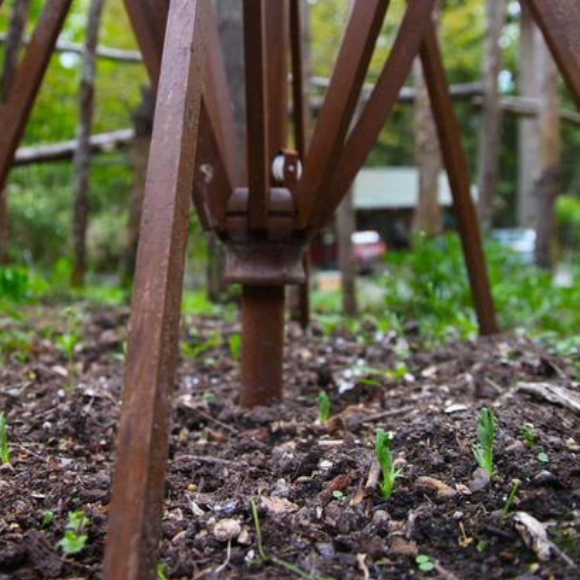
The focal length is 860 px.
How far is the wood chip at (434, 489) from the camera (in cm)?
53.6
